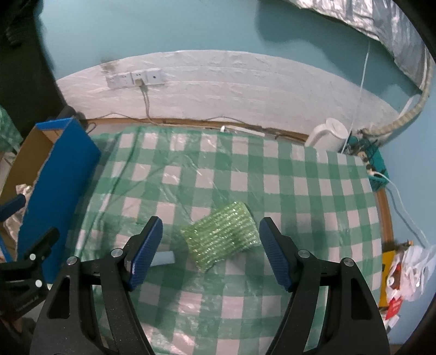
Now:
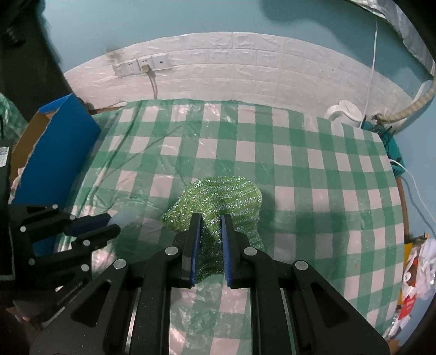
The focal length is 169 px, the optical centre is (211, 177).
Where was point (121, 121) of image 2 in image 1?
[122, 147]
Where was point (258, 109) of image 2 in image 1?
[250, 141]
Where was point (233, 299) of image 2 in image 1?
[232, 307]
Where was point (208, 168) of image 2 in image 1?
[206, 197]
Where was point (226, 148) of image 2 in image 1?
[221, 178]
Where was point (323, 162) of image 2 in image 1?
[307, 189]
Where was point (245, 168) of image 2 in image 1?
[239, 197]
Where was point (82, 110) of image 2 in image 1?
[83, 132]
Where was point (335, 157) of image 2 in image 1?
[319, 183]
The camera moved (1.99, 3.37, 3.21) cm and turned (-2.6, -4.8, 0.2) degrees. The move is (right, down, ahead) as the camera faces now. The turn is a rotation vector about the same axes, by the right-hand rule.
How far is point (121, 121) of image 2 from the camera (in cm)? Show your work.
In image 1: (122, 147)
Lens distortion: too large to triangulate
Depth by eye ≈ 28.4 cm
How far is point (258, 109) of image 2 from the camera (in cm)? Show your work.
In image 1: (250, 141)
Lens distortion: too large to triangulate
Depth by eye ≈ 26.6 cm
